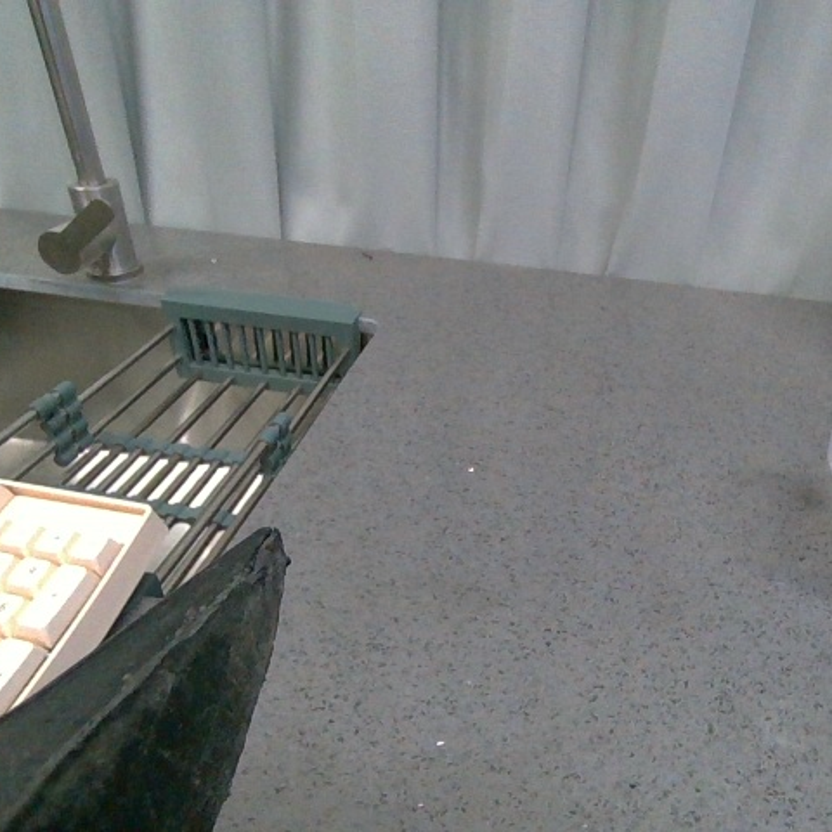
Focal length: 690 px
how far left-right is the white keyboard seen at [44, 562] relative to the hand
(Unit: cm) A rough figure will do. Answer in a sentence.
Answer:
In the left-right direction, the white keyboard is displaced from the claw by 22 cm left.
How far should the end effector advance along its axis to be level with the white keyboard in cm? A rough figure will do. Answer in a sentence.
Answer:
The forward offset of the white keyboard from the gripper's fingertips along the gripper's axis is 17 cm.
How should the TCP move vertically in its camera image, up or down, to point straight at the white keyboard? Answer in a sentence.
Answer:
Aiming the end effector at the white keyboard requires, in the camera image, a move down.
